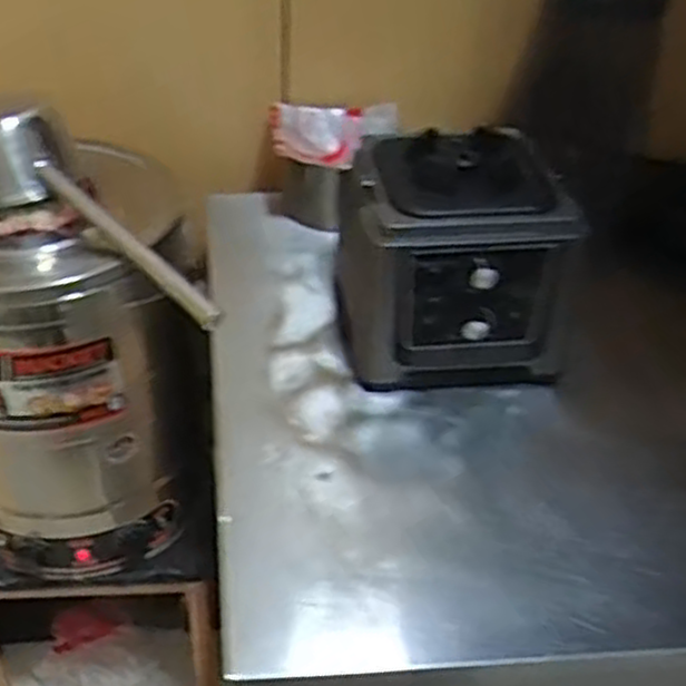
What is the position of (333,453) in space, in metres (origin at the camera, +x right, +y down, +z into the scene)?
(-0.011, 0.115, 0.885)

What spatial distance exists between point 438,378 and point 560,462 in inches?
6.23

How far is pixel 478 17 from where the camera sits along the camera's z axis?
114.8 centimetres

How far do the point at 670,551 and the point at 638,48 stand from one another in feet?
2.009

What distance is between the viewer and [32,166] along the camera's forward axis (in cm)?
100.0

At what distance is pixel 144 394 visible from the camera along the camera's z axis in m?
1.141

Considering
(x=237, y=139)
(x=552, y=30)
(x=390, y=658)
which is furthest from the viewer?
(x=237, y=139)

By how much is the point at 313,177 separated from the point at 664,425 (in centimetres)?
53.5

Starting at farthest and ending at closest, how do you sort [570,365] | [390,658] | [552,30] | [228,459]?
[552,30] → [570,365] → [228,459] → [390,658]

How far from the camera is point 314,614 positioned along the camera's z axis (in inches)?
29.17

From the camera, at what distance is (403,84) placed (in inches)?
48.87

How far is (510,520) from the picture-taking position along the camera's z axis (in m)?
0.826

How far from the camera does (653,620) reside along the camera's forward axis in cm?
76.2

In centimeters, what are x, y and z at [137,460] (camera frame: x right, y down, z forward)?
(-29.0, 16.6, 118.1)

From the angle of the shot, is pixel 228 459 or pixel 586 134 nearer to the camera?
pixel 228 459

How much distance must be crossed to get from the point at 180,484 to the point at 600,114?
0.758 metres

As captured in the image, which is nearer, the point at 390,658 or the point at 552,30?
the point at 390,658

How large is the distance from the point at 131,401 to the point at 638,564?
666mm

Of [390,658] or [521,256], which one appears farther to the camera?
[521,256]

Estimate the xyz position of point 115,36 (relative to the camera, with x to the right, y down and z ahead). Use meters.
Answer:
(-0.321, -0.429, 1.210)

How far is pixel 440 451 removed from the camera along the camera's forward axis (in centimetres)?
87.9

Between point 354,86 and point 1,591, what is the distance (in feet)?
2.845

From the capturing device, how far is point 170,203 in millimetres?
1064
